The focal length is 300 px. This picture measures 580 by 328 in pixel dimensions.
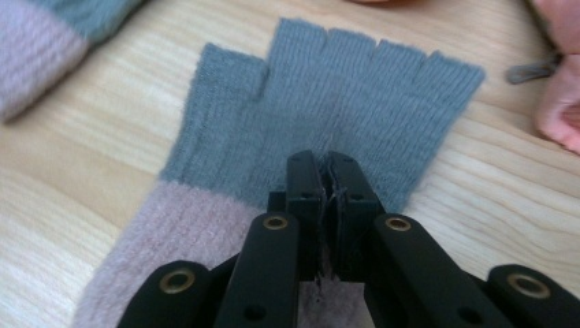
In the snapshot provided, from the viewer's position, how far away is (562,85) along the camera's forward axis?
11.2cm

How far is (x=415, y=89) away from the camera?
0.115 meters

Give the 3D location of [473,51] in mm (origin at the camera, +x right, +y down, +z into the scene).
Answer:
(96, -59, 154)

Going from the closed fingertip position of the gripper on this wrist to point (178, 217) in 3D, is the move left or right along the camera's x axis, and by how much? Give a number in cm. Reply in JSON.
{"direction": "left", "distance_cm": 4.4}

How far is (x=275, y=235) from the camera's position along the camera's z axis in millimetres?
64

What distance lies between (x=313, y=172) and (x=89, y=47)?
5.04 inches

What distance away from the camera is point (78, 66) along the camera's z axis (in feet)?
0.460

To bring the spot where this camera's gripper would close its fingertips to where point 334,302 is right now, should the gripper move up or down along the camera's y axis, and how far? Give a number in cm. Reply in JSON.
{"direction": "down", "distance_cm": 3.0}

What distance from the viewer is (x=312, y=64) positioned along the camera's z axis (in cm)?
12.1

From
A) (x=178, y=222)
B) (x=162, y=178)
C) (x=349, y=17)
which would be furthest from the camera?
(x=349, y=17)

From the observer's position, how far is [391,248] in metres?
0.061

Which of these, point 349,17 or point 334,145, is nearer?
point 334,145

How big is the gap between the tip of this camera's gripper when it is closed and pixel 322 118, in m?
0.024

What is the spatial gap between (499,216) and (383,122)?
0.065 meters

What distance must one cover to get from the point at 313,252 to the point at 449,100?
8.4 cm

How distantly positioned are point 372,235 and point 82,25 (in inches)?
6.06

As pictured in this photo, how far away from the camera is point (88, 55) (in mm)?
143

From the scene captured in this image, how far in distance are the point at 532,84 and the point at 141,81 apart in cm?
19.0

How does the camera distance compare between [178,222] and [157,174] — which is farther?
[157,174]

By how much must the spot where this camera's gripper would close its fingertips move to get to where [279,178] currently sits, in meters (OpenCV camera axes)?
(-0.012, -0.002, -0.018)

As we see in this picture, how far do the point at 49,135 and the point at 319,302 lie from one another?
129 mm

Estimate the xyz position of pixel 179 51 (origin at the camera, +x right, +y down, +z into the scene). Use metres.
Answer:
(-0.054, -0.056, 0.146)

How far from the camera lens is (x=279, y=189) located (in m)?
0.093

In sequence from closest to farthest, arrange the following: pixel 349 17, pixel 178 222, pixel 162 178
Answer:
pixel 178 222 → pixel 162 178 → pixel 349 17

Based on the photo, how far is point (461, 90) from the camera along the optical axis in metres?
0.119

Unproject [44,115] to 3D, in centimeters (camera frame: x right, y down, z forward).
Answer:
(-10.7, -2.1, 12.9)

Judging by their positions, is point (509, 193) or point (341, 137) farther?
point (509, 193)
